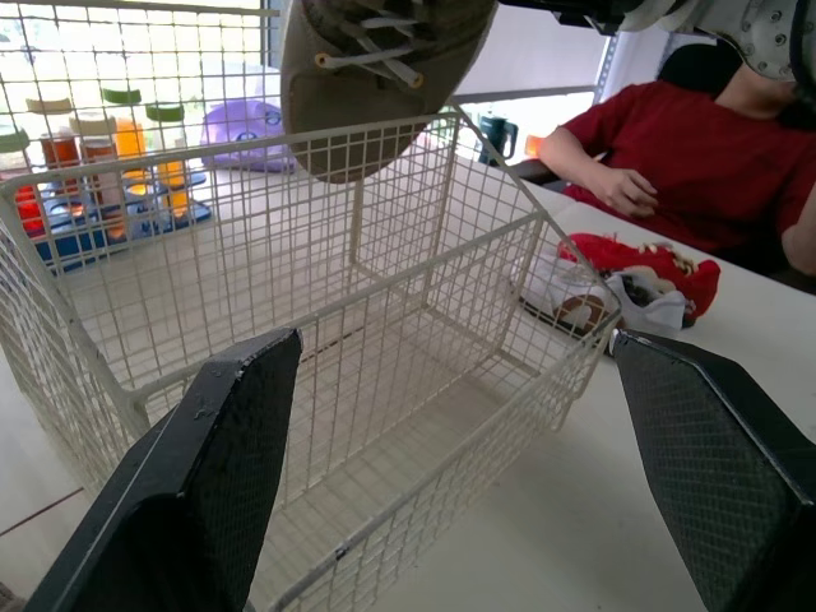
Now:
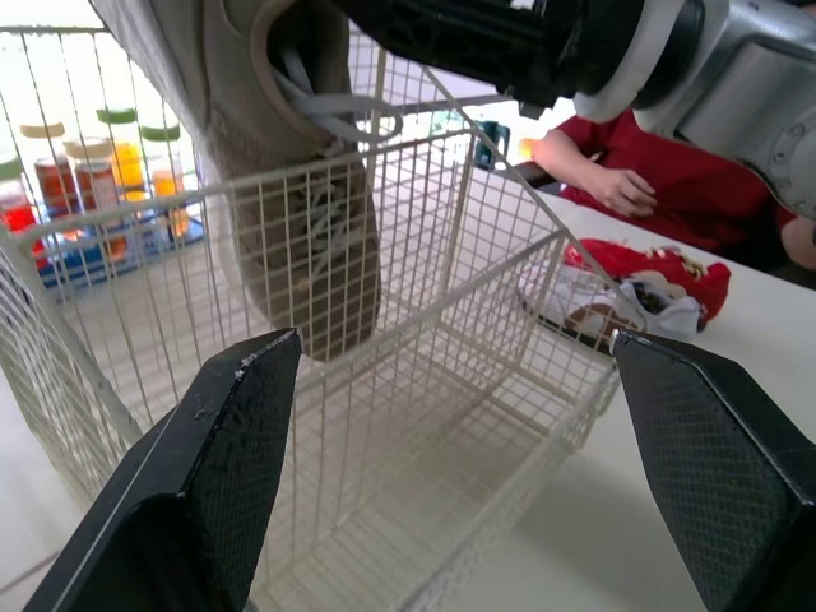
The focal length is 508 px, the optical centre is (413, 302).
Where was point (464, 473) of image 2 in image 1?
[443, 450]
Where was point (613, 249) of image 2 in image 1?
[607, 243]
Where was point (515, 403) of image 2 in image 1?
[494, 383]
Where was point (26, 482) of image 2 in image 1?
[20, 439]
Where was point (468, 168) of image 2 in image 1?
[452, 152]
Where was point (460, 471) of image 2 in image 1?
[439, 447]
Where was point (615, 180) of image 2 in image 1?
[617, 180]
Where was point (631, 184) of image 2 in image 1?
[634, 184]
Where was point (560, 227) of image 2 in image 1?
[539, 210]
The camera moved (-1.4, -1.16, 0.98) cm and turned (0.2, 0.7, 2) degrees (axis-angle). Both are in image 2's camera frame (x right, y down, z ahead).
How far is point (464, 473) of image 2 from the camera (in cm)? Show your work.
Match in image 1: (443, 450)
Lens distortion: small
Corrected for the turn = (443, 450) rotated by (-0.2, -0.7, -2) degrees = (442, 451)
Disparity in x = 442 - 464 = -22 px
Pixels from centre = 442 - 413 = 29 px
Depth = (focal length * move right - pixels from centre * move ahead) / disparity = (508 * (-1.4) - 29 * 0.98) / (-22) = (-711.2 - 28.42) / (-22) = -739.62 / (-22) = 33.6 cm
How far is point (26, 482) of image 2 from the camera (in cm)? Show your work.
Match in image 1: (20, 439)
Lens distortion: too large to triangulate
Estimated depth ~ 28.5 cm
